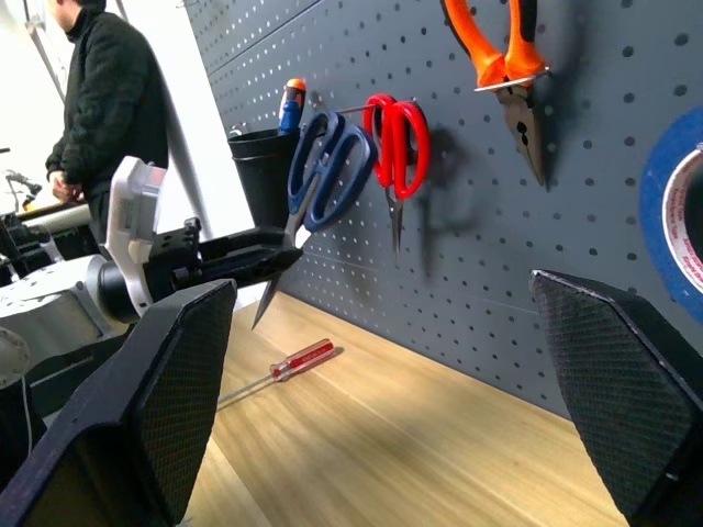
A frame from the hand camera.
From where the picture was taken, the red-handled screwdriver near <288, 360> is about 0.566 m away.
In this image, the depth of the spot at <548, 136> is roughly 0.288 m.
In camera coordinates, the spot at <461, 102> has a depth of 0.340 m.
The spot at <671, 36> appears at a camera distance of 0.219 m.
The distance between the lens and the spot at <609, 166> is 0.267 m.
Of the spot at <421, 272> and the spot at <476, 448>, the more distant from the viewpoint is the spot at <421, 272>.
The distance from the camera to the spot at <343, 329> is 0.628 m.
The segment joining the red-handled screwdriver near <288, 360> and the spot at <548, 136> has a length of 0.409 m.
